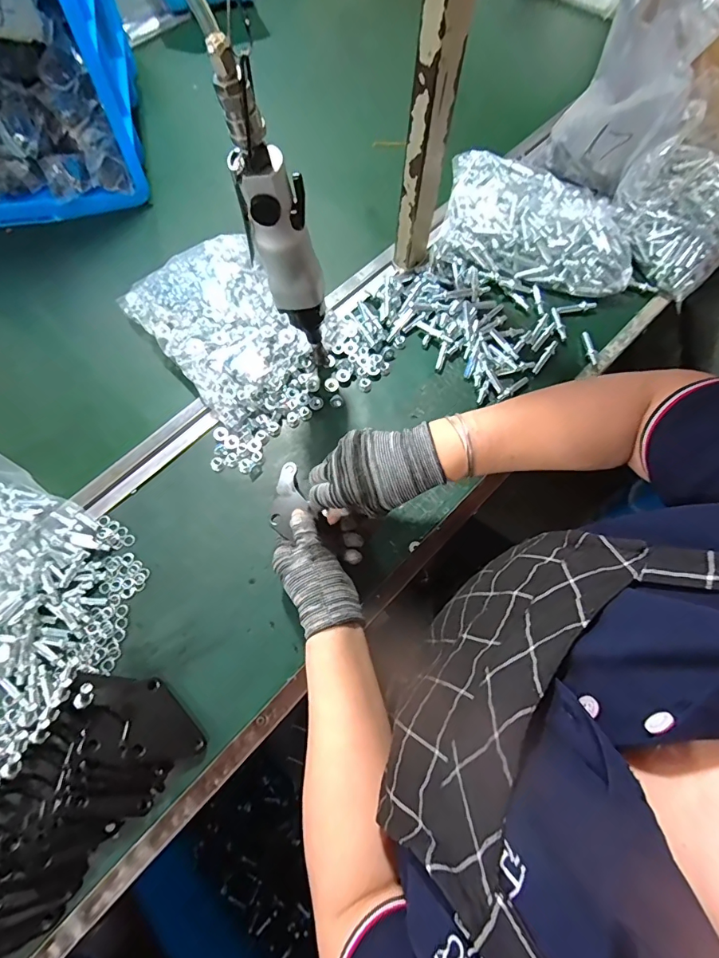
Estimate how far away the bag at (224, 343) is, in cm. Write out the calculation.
Endpoints: (163, 265), (278, 393)
Actual size ≈ 21.0 cm
Size in the image = sqrt((278 - 163)^2 + (393 - 265)^2) = 172 px
Focal length ≈ 440 px
Depth = focal length * actual size / size in the image = 440 * 21.0 / 172 = 53.7 cm
